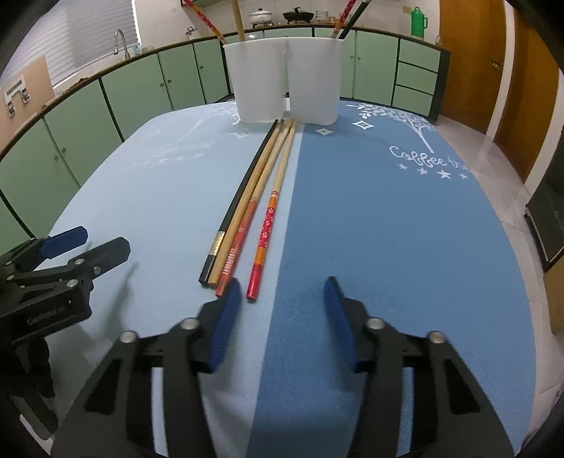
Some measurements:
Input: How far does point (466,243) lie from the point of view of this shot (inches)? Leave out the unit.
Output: 5.2
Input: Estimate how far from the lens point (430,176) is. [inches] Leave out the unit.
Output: 7.4
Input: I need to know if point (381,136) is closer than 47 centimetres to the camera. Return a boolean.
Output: True
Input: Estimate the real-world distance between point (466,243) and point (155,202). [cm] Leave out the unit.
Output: 28.9
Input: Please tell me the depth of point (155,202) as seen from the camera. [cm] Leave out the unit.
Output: 18.7
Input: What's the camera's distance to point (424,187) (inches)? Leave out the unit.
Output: 7.0
